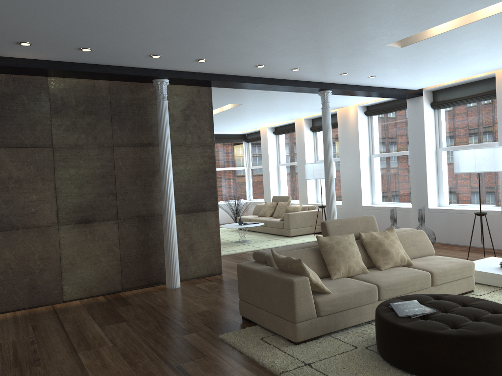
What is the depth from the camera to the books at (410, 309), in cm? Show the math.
Opposite edges: (396, 313), (430, 309)
Physical span across the line of sight ≈ 27.0 cm
Apparent span = sqrt((430 - 396)^2 + (313 - 309)^2) = 34 px
Focal length ≈ 430 px
Distance = focal length * physical span / apparent span = 430 * 27.0 / 34 = 341.5 cm
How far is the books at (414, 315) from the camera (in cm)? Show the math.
Opposite edges: (391, 308), (433, 309)
Physical span across the line of sight ≈ 32.9 cm
Apparent span = sqrt((433 - 391)^2 + (309 - 308)^2) = 42 px
Distance = focal length * physical span / apparent span = 430 * 32.9 / 42 = 336.8 cm
